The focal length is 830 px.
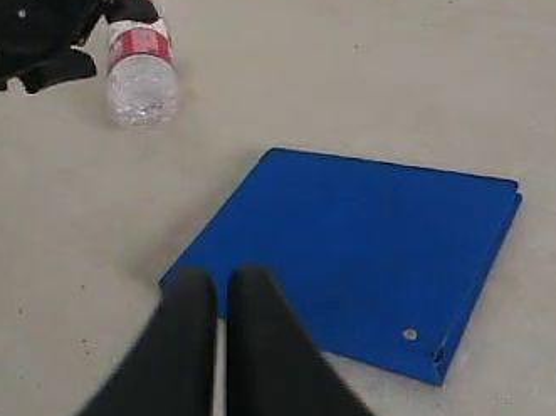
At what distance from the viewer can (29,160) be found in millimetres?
753

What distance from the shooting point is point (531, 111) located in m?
0.607

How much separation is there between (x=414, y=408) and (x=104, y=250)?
271 millimetres

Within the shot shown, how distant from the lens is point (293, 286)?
521mm

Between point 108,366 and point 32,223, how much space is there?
7.38 inches

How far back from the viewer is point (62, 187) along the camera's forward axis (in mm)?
705

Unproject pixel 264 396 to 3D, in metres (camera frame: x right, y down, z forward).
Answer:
(-0.001, 0.018, 0.085)

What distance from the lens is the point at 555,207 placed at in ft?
1.754

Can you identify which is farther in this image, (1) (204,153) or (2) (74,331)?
(1) (204,153)

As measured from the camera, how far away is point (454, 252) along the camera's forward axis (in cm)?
50.7

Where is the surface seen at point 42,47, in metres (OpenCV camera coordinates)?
(-0.175, -0.119, 0.599)

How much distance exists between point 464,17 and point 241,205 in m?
0.283

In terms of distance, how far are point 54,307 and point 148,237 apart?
0.084 meters

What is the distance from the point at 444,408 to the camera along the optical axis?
456 millimetres

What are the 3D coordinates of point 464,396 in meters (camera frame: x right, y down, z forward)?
(0.096, 0.097, 0.458)

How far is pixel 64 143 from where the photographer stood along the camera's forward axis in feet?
2.487

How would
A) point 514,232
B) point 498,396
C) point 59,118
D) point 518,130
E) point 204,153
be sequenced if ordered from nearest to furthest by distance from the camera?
point 498,396, point 514,232, point 518,130, point 204,153, point 59,118

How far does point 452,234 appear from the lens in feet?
1.703

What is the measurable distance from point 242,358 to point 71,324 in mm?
507

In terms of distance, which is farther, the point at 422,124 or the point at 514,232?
the point at 422,124

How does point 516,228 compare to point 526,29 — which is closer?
point 516,228

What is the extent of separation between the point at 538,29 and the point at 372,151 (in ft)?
0.606

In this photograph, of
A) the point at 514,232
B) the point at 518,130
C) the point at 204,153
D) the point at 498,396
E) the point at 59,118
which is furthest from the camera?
the point at 59,118
